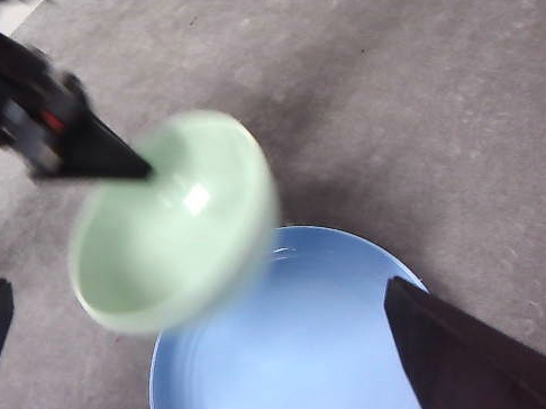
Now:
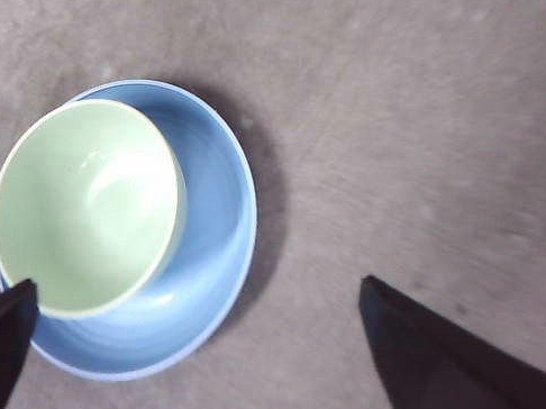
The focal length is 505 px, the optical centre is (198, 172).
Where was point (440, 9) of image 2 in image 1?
[445, 147]
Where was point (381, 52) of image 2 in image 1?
[399, 175]
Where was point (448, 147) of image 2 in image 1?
[459, 247]
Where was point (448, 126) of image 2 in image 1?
[458, 231]
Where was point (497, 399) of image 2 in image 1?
on the gripper
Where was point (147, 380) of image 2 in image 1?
out of view
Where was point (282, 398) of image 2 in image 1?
out of view
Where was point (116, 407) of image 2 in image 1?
out of view
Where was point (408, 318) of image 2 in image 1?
on the gripper
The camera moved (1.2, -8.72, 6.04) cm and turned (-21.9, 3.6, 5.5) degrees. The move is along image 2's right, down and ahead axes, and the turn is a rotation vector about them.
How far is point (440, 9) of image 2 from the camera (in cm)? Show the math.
Same point in image 1: (445, 147)
Lens distortion: small
With the camera's turn undone = (445, 147) rotated by (21.9, -3.6, -5.5) degrees = (417, -82)
Disparity in y = -82 - 9 = -91 px
Pixels from centre = -82 - 172 = -254 px
Depth = (focal length · move down - pixels from centre · move ahead) / disparity = (505 · (-8.72) - (-254) · 6.04) / (-91) = (-4403.6 - (-1534.16)) / (-91) = -2869.44 / (-91) = 31.5 cm
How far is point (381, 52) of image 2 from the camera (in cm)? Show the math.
Same point in image 1: (399, 175)
Lens distortion: small
With the camera's turn undone = (399, 175) rotated by (21.9, -3.6, -5.5) degrees = (367, -45)
Disparity in y = -45 - 52 = -97 px
Pixels from centre = -45 - 172 = -217 px
Depth = (focal length · move down - pixels from centre · move ahead) / disparity = (505 · (-8.72) - (-217) · 6.04) / (-97) = (-4403.6 - (-1310.68)) / (-97) = -3092.92 / (-97) = 31.9 cm
